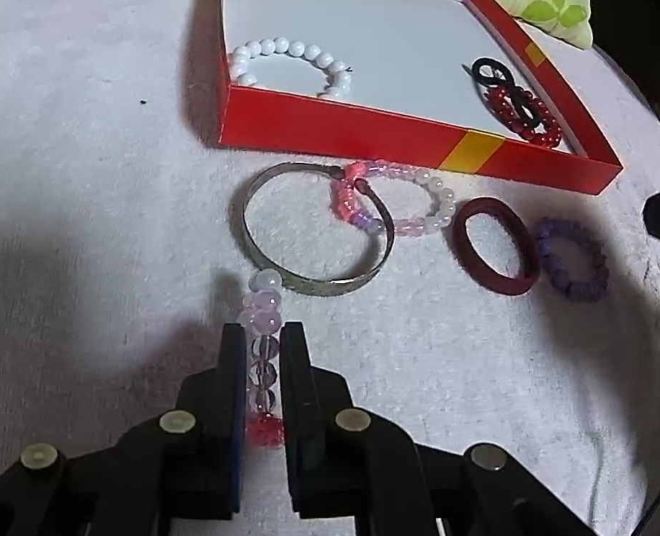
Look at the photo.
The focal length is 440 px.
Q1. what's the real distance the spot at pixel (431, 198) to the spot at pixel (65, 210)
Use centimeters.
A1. About 16 cm, straight-line.

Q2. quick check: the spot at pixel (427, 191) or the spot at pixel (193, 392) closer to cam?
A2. The spot at pixel (193, 392), by the look of it.

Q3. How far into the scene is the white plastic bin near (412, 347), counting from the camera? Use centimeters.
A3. I don't see a white plastic bin.

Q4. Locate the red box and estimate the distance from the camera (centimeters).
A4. (402, 150), 21 cm

